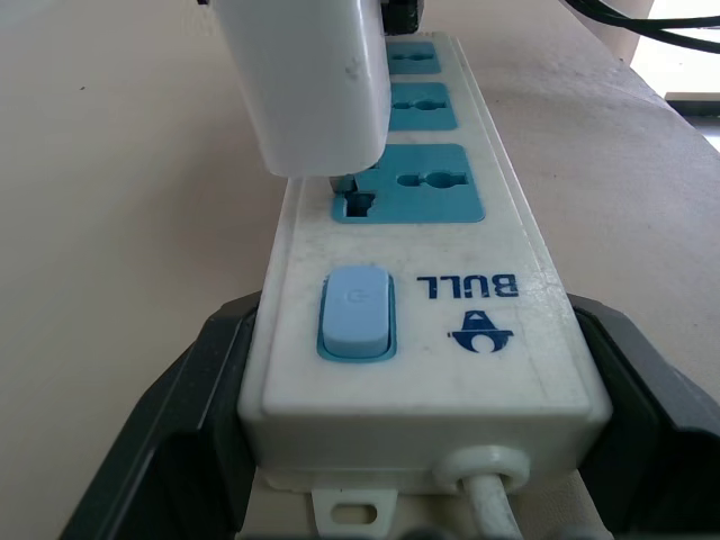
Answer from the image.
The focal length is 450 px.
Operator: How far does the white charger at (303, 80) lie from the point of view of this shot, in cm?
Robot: 7.1 cm
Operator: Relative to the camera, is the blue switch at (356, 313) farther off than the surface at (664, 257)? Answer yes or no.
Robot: no
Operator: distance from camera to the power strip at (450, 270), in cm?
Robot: 8.4 cm
